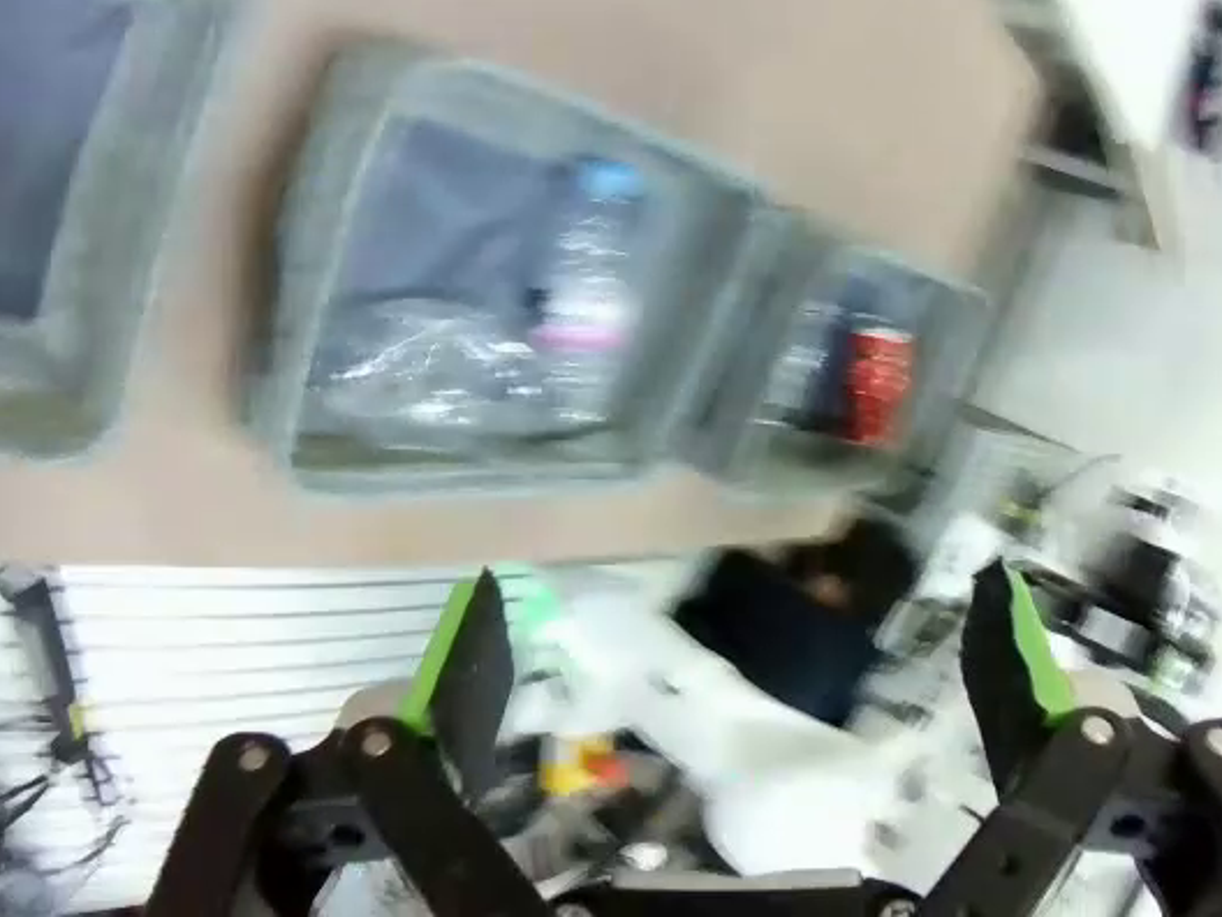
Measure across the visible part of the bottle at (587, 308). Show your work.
Real size ≈ 17.1 cm
Endpoints: (561, 421), (621, 162)
Size in pixels = √((621 - 561)² + (421 - 162)²) = 266 px
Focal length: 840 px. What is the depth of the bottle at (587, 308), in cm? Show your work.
Depth = focal length × real size / size in pixels = 840 × 17.1 / 266 = 54.0 cm
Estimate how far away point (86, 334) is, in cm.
32.3
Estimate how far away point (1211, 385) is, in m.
2.904
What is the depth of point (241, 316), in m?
0.395
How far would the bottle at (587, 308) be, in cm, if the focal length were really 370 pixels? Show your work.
Depth = focal length × real size / size in pixels = 370 × 17.1 / 266 = 23.8 cm
